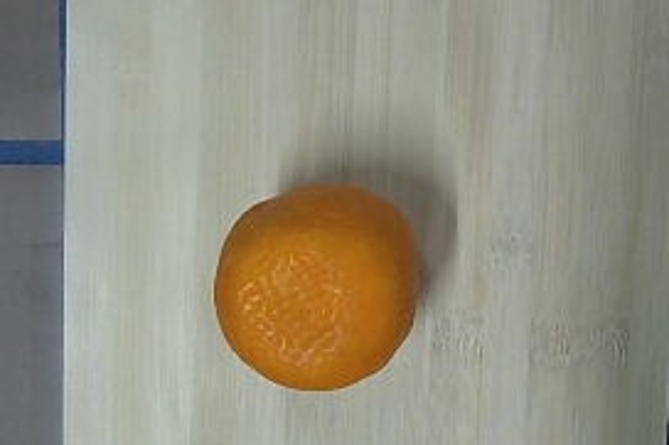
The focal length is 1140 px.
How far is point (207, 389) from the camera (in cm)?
45.6
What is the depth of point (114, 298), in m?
0.455
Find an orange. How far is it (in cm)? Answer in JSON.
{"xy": [318, 288], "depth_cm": 38.0}
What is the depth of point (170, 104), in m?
0.446
